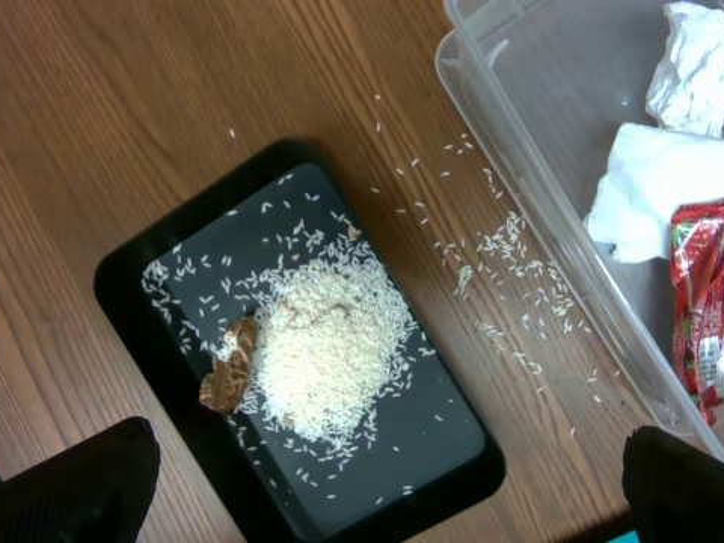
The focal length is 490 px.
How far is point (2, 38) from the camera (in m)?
0.37
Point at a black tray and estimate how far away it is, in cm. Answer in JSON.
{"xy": [444, 460], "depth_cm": 36.0}
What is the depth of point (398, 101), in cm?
34.5
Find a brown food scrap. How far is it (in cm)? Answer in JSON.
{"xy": [227, 382], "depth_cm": 34.8}
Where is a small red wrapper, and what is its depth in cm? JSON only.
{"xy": [715, 228], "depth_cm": 29.5}
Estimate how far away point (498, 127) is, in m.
0.33
